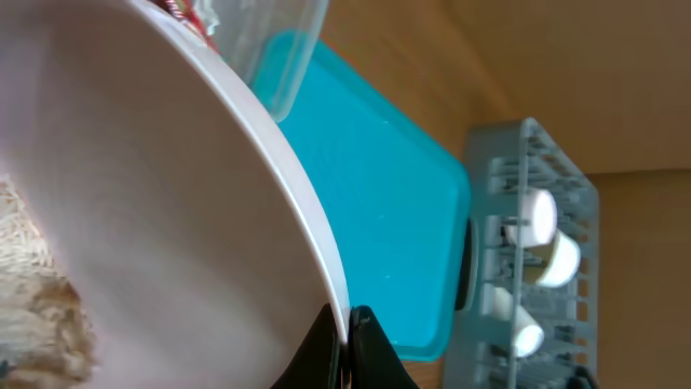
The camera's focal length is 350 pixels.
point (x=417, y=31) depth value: 525 millimeters.
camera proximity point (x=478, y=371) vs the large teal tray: The large teal tray.
